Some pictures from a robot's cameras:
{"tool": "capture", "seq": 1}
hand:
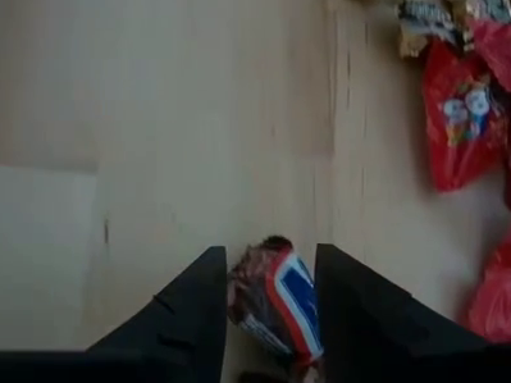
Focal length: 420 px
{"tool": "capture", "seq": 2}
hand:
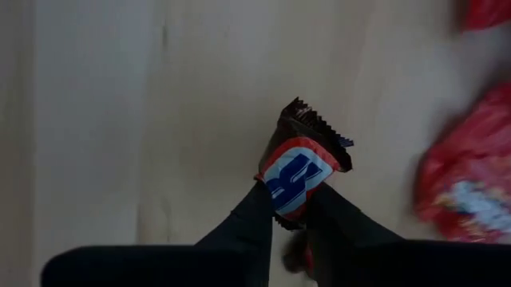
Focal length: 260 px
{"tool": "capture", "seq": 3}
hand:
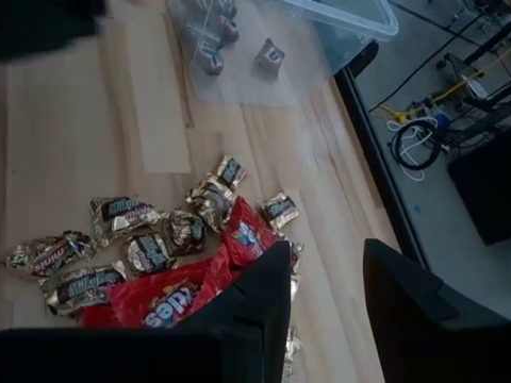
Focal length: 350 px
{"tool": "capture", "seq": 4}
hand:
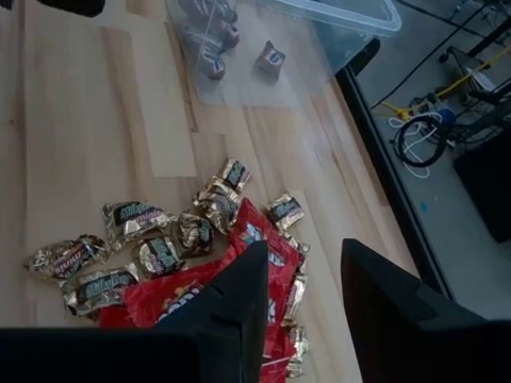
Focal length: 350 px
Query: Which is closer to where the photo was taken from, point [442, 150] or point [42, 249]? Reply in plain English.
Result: Of point [442, 150] and point [42, 249], the camera is closer to point [42, 249].
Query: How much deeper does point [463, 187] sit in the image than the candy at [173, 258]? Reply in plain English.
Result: Measured from the camera, point [463, 187] sits behind the candy at [173, 258] by 1961mm.
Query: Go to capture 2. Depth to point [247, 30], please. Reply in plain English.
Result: The estimated depth of point [247, 30] from the camera is 109mm.
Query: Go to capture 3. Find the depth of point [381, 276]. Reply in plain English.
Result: The estimated depth of point [381, 276] from the camera is 82mm.
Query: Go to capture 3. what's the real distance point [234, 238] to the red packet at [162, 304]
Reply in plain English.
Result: The direct distance between point [234, 238] and the red packet at [162, 304] works out to 67mm.
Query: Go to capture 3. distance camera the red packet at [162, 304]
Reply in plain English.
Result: From where the picture was taken, the red packet at [162, 304] is about 226mm away.
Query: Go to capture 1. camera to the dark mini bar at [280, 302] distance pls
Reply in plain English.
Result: The range from the camera to the dark mini bar at [280, 302] is 133mm.
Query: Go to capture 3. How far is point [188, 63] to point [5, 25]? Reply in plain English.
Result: From point [188, 63] to point [5, 25] it is 230mm.
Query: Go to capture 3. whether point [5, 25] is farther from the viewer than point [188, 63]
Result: no
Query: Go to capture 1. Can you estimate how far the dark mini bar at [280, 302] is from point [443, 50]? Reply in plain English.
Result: The distance from point [443, 50] to the dark mini bar at [280, 302] is 133mm.
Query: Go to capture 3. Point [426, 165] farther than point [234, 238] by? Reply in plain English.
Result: Relative to the camera, point [426, 165] is deeper than point [234, 238] by 1683mm.
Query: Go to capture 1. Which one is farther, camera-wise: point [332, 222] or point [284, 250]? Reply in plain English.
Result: Ranking point [332, 222] and point [284, 250] by depth, the farther comes out as point [332, 222].
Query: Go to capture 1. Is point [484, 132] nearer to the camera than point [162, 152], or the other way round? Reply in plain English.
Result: Of point [162, 152] and point [484, 132], nearest the camera position is point [162, 152].
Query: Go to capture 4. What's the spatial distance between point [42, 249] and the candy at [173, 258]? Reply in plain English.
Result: From point [42, 249] to the candy at [173, 258] it is 88mm.
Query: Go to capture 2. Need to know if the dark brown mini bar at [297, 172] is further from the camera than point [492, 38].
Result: no
